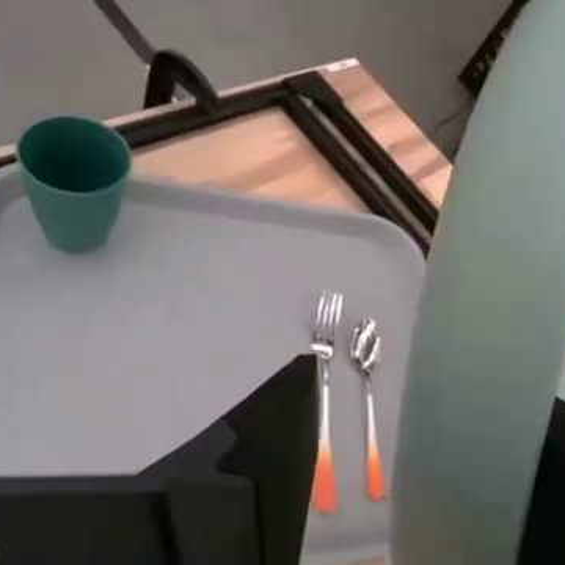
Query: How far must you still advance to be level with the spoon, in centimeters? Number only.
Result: 38.2
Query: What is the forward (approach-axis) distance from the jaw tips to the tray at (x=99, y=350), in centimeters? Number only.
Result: 28.2
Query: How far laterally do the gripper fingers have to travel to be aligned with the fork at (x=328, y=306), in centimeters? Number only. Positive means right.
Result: -2.2
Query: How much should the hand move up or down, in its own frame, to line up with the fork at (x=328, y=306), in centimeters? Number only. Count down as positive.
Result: 14.6
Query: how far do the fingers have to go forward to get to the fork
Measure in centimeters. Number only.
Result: 39.9
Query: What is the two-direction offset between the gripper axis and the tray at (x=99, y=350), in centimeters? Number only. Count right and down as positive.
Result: -21.0, 13.8
